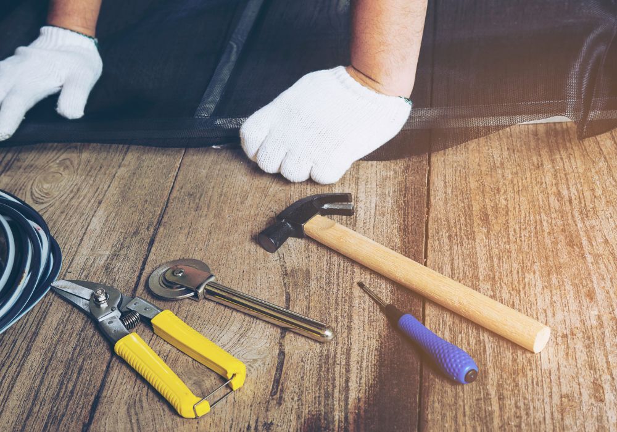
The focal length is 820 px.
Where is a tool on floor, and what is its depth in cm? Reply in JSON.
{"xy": [398, 267], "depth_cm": 73.5}
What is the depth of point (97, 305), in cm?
73.2
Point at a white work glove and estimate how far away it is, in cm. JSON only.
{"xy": [321, 126], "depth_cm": 89.0}
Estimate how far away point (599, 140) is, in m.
0.880
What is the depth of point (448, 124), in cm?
90.5
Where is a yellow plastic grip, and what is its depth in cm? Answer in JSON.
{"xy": [198, 348], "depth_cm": 68.6}
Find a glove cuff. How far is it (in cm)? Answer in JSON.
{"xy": [370, 92], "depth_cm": 90.9}
